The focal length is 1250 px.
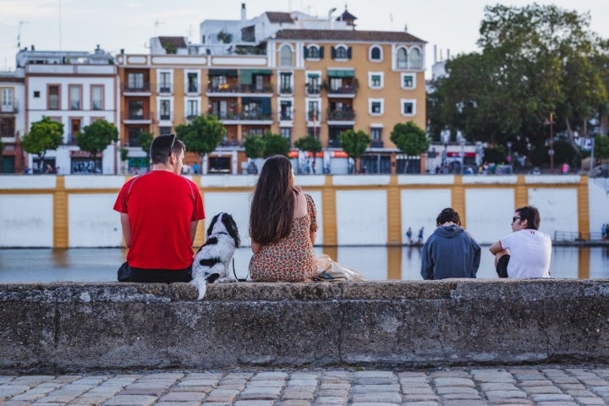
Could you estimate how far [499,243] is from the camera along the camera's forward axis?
34.6ft

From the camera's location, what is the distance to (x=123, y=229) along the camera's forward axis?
8398 millimetres

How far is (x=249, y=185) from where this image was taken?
60.2m

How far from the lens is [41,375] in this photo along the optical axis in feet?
26.4

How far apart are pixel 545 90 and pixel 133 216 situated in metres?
64.6

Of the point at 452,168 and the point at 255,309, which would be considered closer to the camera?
the point at 255,309

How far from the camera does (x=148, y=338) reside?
816 centimetres

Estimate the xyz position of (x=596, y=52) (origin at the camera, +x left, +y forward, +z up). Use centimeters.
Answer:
(-1736, 7431, 897)

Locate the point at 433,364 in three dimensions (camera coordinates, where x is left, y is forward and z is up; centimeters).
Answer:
(-84, 816, -105)

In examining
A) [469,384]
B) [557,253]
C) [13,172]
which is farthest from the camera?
[13,172]

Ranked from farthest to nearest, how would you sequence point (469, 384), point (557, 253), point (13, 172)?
point (13, 172)
point (557, 253)
point (469, 384)

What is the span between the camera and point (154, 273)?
8.39 m

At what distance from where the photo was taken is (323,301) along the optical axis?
8.20 meters

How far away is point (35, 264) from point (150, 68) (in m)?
27.4

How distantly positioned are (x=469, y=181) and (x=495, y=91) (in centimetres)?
1175

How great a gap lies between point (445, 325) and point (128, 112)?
68427 millimetres

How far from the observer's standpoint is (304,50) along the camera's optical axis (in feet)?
251

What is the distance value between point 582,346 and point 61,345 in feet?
11.2

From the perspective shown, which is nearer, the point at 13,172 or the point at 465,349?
the point at 465,349

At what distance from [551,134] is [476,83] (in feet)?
17.7

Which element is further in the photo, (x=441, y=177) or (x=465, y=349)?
(x=441, y=177)

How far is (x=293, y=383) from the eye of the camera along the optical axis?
749 cm

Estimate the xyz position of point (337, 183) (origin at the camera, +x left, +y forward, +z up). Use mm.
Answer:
(-1597, 61344, 933)
